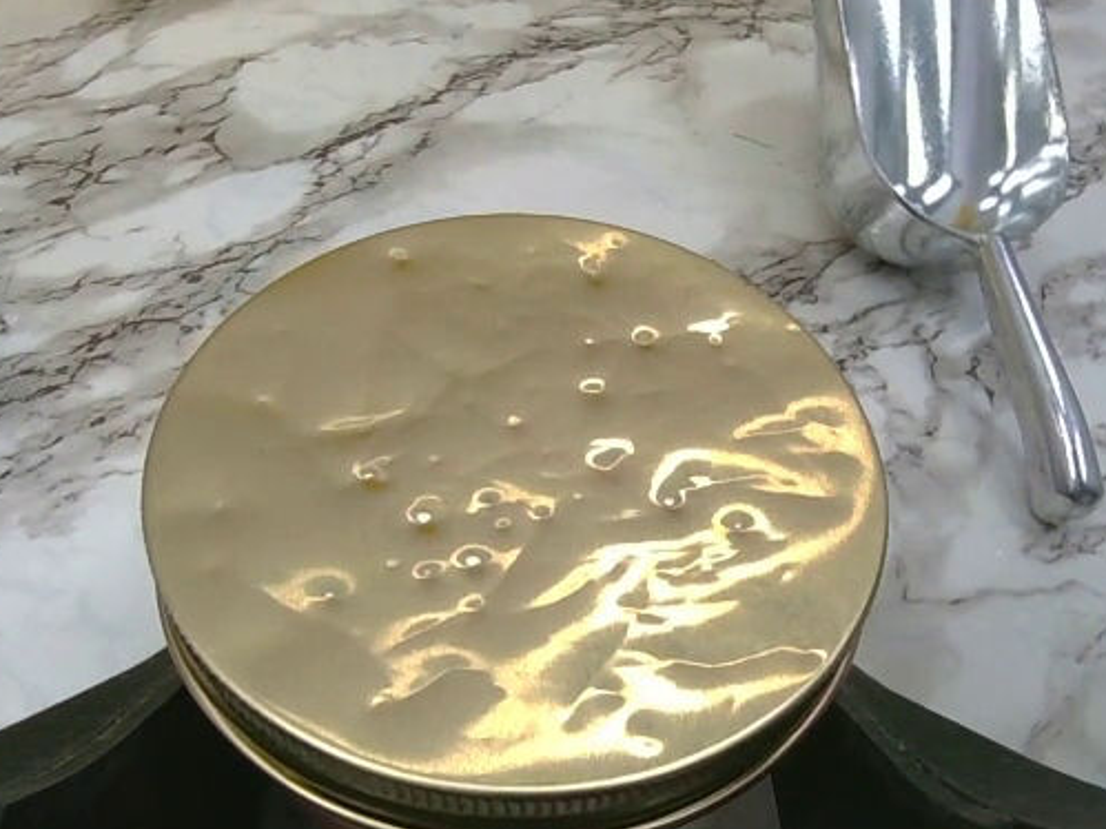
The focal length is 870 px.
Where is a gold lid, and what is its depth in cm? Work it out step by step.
Location: (513, 502)
Edge pixels: (145, 526), (885, 526)
Size in the image = 885 - 145 = 740 px
Actual size: about 7.8 cm
Distance = focal length * actual size / size in the image = 870 * 7.8 / 740 = 9.2 cm
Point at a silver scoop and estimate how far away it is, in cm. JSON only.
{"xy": [940, 94], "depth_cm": 20.3}
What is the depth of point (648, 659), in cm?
8.4
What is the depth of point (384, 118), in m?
0.241
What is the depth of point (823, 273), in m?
0.223
